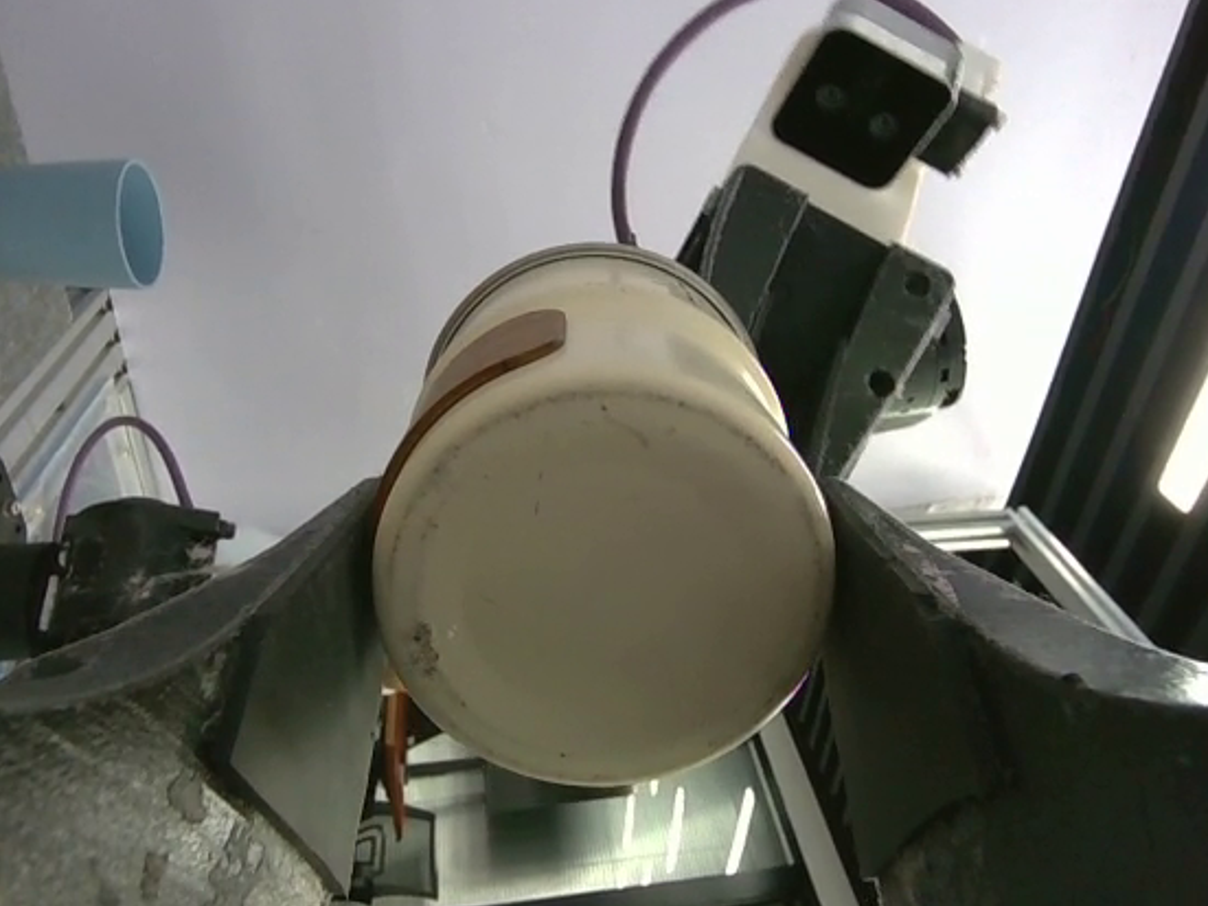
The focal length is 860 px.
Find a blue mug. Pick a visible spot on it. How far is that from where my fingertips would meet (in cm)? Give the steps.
Where the fingertips would meet: at (605, 491), depth: about 14.9 cm
Blue mug: at (58, 222), depth: about 47.8 cm
Ahead = object depth - fingertip depth = 47.8 - 14.9 = 32.9 cm
Right of the fingertips: about -31.4 cm
Down from the fingertips: about -10.8 cm
Distance = sqrt(ahead^2 + right^2 + down^2) = sqrt(32.9^2 + (-31.4)^2 + (-10.8)^2) = 46.7 cm
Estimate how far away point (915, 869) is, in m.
0.094
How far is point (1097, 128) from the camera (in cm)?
76.8
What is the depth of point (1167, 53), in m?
0.745
